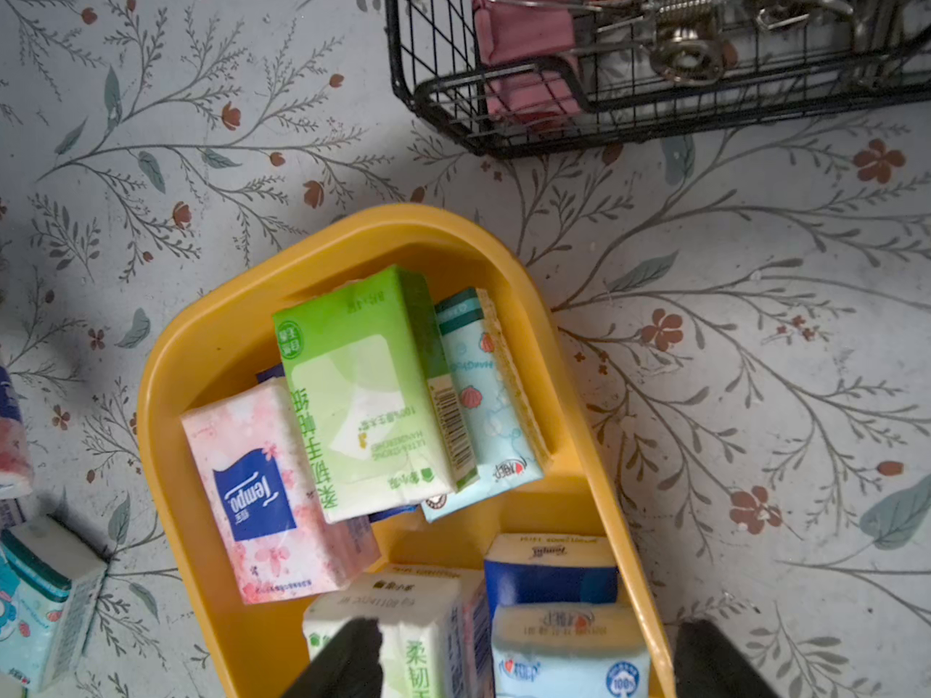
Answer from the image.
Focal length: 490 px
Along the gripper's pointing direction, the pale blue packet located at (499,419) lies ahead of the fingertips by 0.10 m.
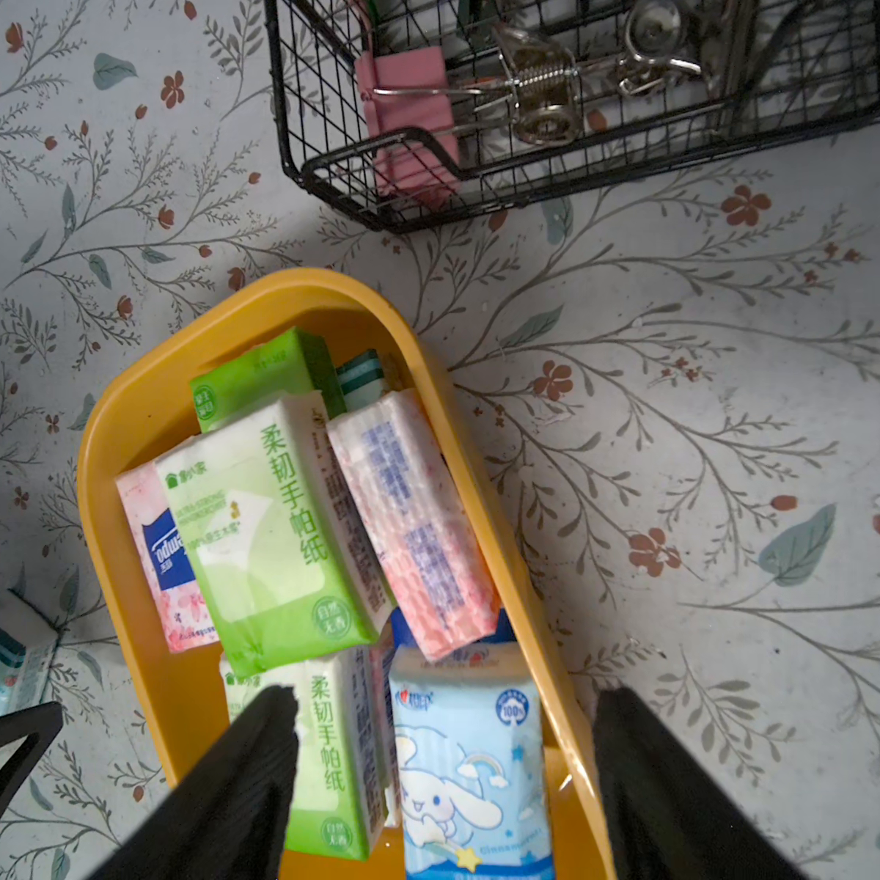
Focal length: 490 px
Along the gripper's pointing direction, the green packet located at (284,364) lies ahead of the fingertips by 0.11 m.
